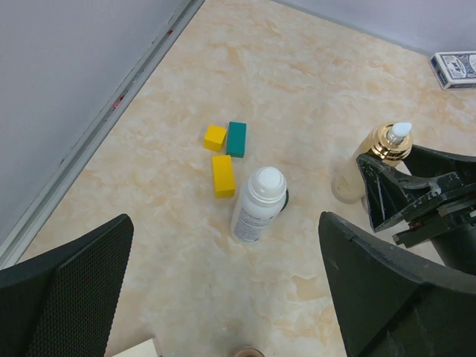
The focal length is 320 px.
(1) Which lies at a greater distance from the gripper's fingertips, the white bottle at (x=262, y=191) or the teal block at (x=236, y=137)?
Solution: teal block
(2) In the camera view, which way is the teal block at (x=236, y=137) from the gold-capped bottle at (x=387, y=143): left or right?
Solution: left
